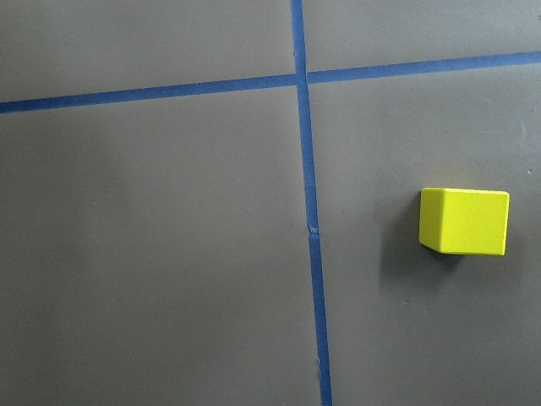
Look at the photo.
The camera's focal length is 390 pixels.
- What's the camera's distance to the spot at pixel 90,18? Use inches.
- 13.7 inches
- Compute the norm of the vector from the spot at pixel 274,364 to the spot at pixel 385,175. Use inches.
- 7.7 inches
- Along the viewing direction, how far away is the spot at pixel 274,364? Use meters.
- 0.357 meters
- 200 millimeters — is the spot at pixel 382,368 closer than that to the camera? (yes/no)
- no
